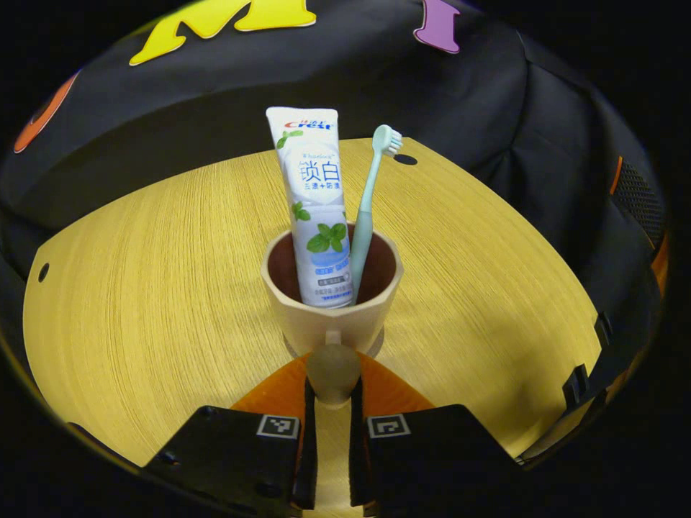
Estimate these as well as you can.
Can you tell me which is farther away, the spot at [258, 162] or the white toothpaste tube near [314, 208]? The spot at [258, 162] is more distant.
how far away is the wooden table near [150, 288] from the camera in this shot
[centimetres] Roughly 25 cm.
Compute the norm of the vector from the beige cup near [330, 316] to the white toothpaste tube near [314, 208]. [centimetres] It comes to 7 cm.
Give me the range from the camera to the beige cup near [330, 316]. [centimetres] Looks like 12 cm.
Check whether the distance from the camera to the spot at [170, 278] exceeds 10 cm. Yep
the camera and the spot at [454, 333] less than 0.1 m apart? Nope
